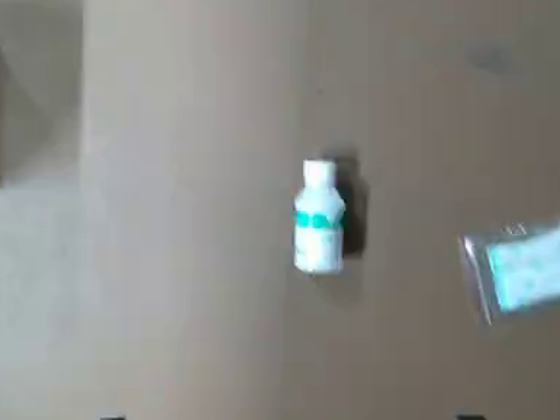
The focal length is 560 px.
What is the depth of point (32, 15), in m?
0.523
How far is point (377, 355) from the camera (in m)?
0.565
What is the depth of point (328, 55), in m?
0.516
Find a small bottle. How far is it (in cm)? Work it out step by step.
Position in the image: (318, 204)
Edge pixels: (319, 160), (319, 273)
Apparent span = 273 - 160 = 113 px
Physical span ~ 10.2 cm
Distance = focal length * physical span / apparent span = 560 * 10.2 / 113 = 50.5 cm
